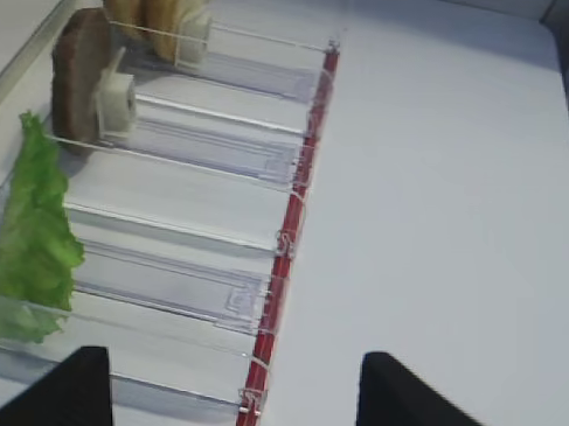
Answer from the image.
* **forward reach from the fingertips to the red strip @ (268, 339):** 7.1 inches
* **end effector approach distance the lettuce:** 5.9 inches
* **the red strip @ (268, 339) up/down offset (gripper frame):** Down by 3.7 inches
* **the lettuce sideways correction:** Left by 3.9 inches
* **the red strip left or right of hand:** Right
